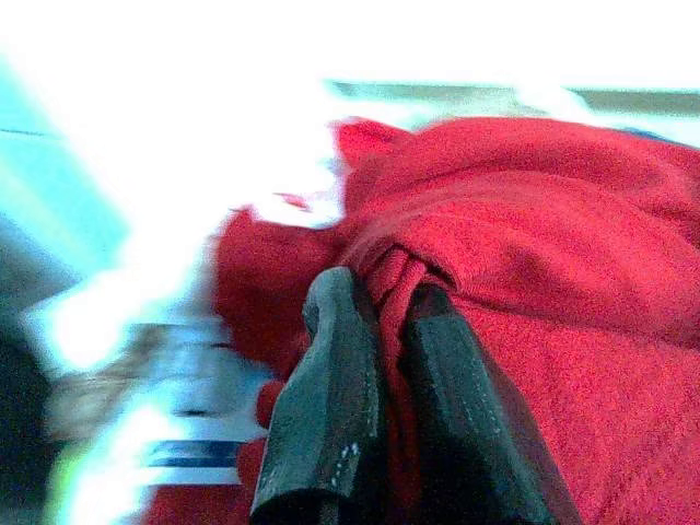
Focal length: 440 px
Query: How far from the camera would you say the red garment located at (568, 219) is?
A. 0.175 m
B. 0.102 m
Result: B. 0.102 m
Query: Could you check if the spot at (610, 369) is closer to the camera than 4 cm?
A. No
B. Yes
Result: A. No
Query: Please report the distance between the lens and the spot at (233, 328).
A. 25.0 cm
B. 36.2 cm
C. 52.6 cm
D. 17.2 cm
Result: D. 17.2 cm
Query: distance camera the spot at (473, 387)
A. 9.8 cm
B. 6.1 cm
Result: B. 6.1 cm
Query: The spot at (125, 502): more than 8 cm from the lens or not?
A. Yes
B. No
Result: A. Yes
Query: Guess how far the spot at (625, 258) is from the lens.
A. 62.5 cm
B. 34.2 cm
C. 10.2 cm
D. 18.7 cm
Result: C. 10.2 cm
